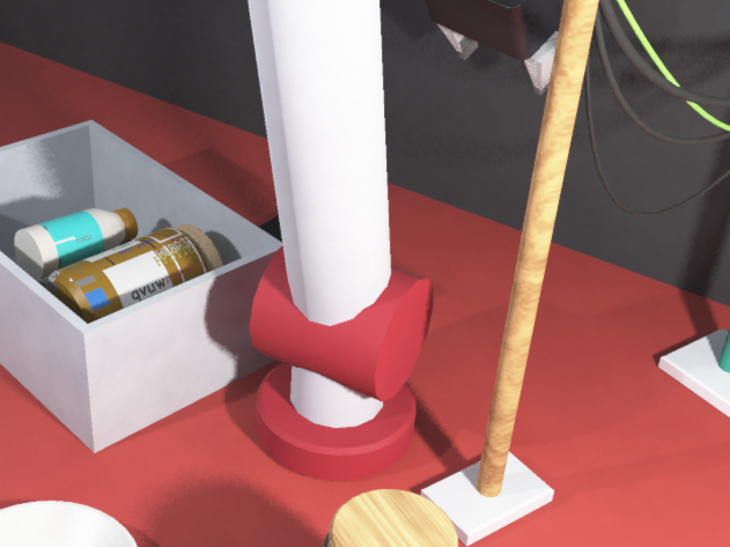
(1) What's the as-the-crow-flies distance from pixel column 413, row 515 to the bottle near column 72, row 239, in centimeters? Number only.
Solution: 42.9
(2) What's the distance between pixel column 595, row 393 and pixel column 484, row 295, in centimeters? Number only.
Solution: 17.1
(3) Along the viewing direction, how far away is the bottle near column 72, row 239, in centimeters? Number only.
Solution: 94.4
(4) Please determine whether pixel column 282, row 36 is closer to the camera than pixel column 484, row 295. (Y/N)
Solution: Y.
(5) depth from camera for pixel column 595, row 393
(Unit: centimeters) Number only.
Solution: 98.9
